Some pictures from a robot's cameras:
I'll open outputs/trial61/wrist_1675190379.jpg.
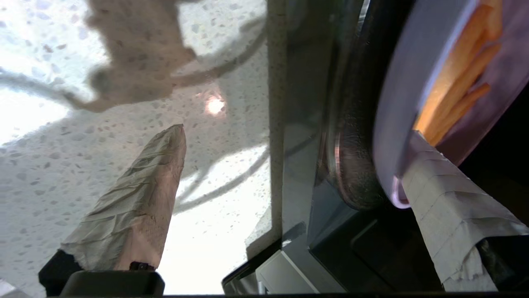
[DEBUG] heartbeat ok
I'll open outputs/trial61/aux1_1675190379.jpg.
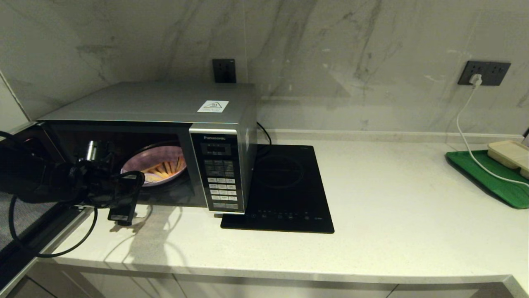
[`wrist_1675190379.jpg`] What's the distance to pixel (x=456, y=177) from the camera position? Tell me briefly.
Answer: About 9.4 cm.
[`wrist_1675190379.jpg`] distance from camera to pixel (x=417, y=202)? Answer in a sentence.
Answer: I'd estimate 10.5 cm.
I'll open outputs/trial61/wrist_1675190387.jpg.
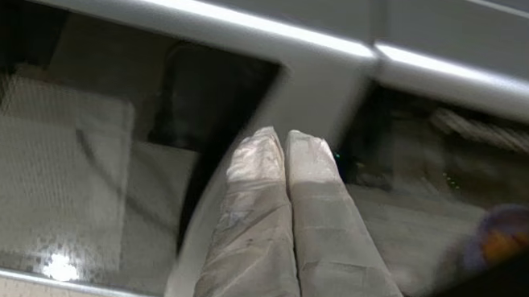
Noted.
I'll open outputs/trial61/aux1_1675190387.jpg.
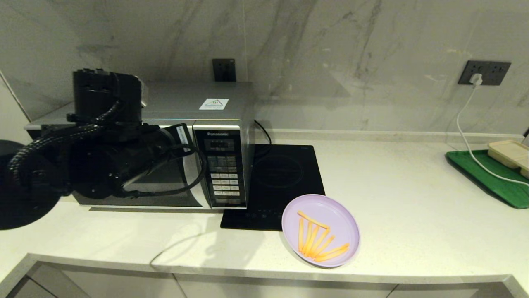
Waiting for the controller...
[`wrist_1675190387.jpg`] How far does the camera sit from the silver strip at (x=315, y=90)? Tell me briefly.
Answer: Around 16.1 cm.
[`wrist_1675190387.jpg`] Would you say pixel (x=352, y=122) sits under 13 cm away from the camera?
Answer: no
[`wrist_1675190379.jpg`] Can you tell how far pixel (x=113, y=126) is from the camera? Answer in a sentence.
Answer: Pixel (x=113, y=126) sits about 12.6 cm away.
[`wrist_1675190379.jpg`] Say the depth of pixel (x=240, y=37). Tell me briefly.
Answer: Roughly 14.0 cm from the viewpoint.
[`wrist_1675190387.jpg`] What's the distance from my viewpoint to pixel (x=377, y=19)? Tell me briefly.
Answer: Somewhere near 15.6 cm.
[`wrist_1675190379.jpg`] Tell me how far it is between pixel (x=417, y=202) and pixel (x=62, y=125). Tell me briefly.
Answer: Best guess: 14.7 cm.
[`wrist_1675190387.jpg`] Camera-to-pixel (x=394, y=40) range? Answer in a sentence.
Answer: It's roughly 15.5 cm from the lens.
